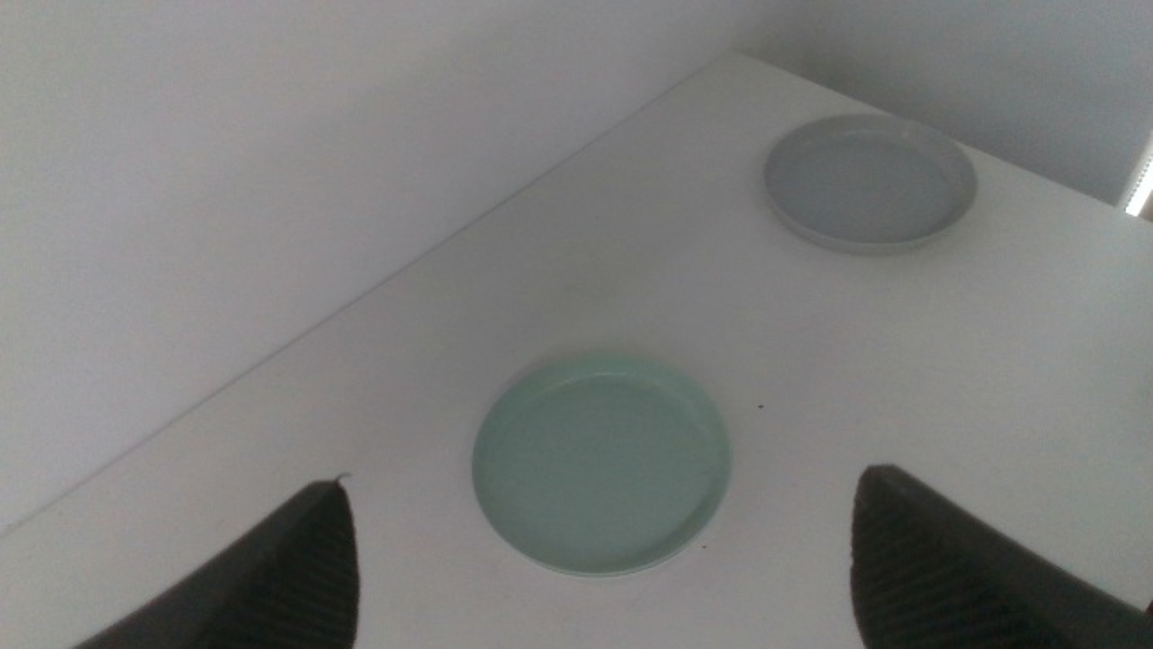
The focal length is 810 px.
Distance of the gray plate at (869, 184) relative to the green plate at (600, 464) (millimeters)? Approximately 366 millimeters.
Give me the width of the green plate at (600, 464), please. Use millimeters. Approximately 186 millimeters.
